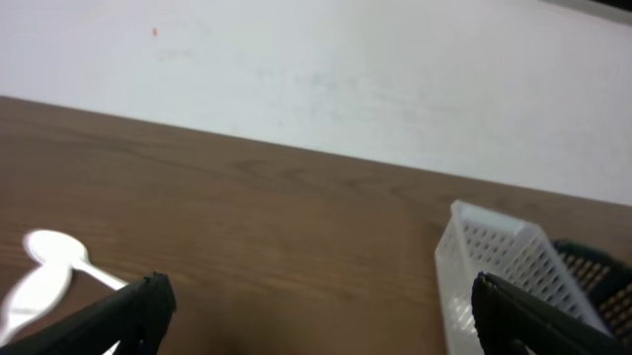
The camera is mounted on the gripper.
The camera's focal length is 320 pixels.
1. quick check: the white plastic utensil at pixel (x=38, y=291) left or right of the tool tip
left
2. What is the up/down distance the TCP must travel in the tool frame to align with the white plastic utensil at pixel (x=38, y=291) in m? A rough figure will do. Positive means down.
+0.15
